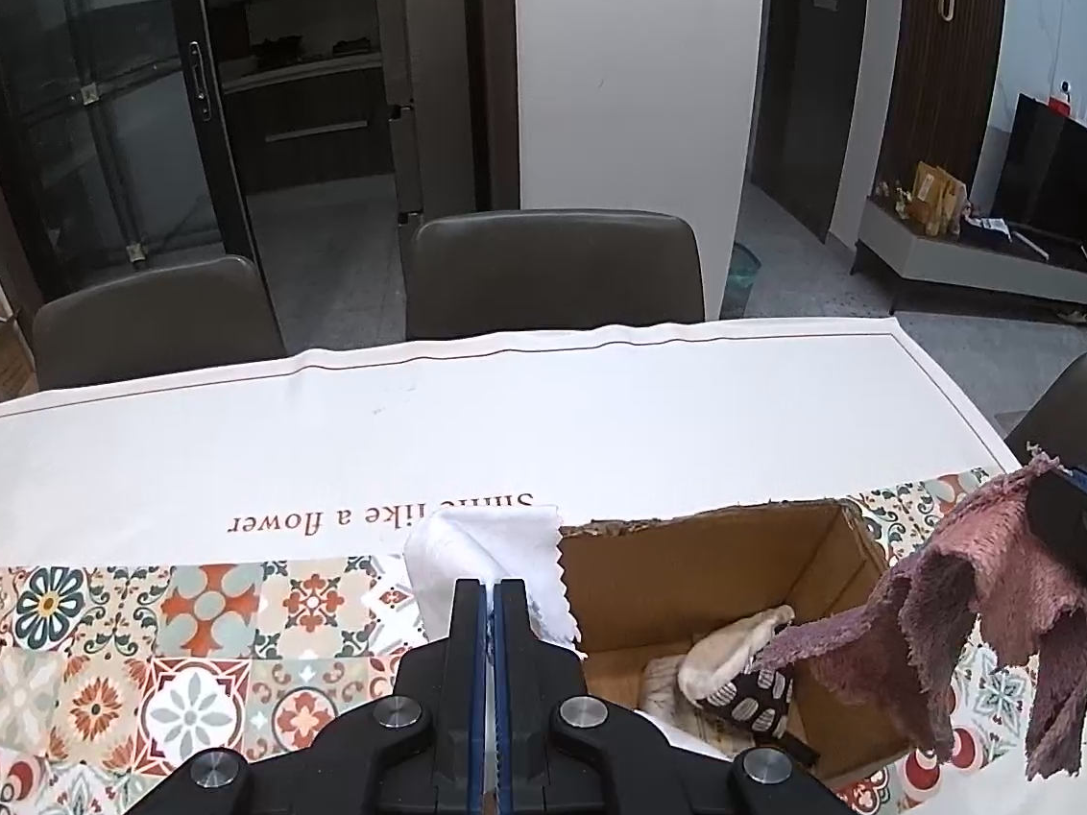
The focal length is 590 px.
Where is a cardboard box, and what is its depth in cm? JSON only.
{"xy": [651, 589], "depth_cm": 34.1}
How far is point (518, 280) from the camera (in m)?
0.71
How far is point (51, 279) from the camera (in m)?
1.49
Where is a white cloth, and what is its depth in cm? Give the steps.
Position in the image: (465, 541)
Edges: (409, 576), (561, 577)
Apparent size = √((561 - 409)² + (577 - 576)²) = 152 px
Real size ≈ 4.3 cm
Depth = focal length × real size / apparent size = 590 × 4.3 / 152 = 16.7 cm
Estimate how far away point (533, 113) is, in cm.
122.6
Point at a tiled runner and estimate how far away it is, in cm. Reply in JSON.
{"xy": [49, 698], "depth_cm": 36.8}
